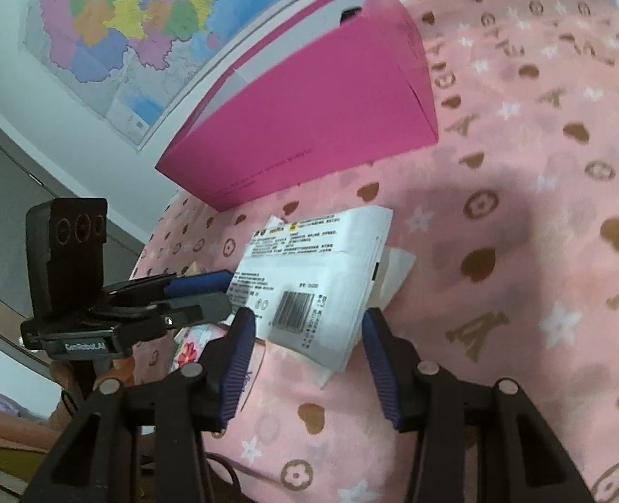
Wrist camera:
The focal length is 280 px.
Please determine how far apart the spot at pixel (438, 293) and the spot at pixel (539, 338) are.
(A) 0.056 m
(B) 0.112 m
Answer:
A
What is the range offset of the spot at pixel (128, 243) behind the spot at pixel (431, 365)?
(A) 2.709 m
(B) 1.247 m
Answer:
B
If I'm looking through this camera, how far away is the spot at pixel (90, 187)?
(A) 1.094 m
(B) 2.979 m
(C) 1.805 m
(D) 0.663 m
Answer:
A
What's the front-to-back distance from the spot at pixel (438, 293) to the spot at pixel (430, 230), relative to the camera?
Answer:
0.021 m
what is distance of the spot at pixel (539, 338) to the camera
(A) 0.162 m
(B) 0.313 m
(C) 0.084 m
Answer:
C
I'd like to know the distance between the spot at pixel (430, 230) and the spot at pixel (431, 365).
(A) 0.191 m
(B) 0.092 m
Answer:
B
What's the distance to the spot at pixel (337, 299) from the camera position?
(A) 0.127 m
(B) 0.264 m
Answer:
A
